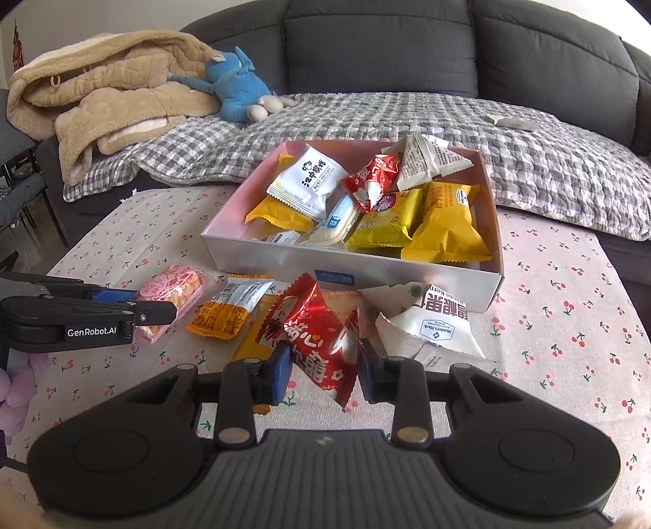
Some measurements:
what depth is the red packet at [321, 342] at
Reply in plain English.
Relative to the camera, the red packet at [321, 342] sits at a depth of 0.125 meters.
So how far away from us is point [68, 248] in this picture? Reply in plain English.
By my estimate, point [68, 248] is 1.101 meters from the camera.
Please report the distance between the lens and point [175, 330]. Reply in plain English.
The image puts point [175, 330] at a depth of 0.240 meters.
